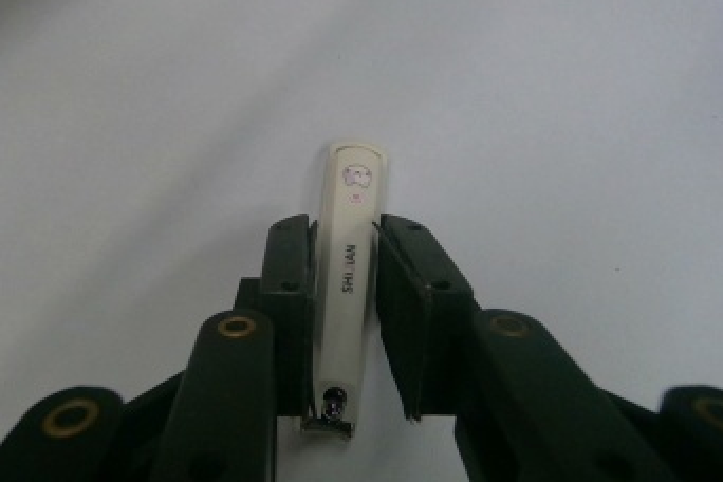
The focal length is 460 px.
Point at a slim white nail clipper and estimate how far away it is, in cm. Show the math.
Pixel: (356, 159)
Opposite edges: (325, 430), (359, 142)
Size in pixels = √((359 - 325)² + (430 - 142)²) = 290 px
True size ≈ 7.0 cm
Distance from the camera = focal length × true size / size in pixels = 460 × 7.0 / 290 = 11.1 cm
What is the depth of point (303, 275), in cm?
7.7
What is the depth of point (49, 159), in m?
0.12
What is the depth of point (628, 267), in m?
0.12
